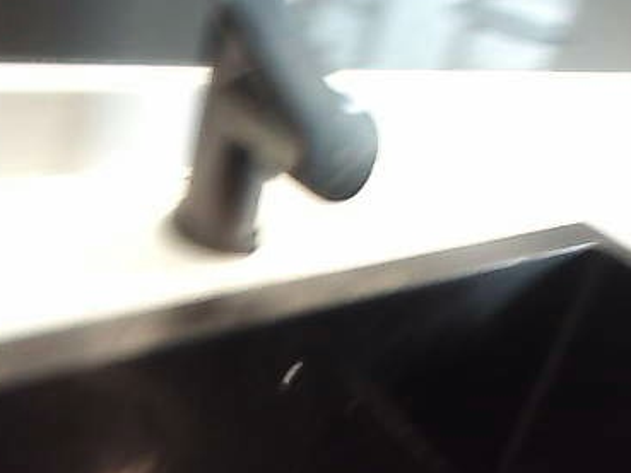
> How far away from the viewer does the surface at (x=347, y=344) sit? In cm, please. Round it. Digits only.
36
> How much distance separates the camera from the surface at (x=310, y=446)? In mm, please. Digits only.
382
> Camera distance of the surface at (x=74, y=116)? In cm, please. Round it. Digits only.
38
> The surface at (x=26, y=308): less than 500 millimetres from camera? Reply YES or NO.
YES
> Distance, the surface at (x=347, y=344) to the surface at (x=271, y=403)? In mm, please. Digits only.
46
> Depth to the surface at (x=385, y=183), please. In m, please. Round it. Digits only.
0.49
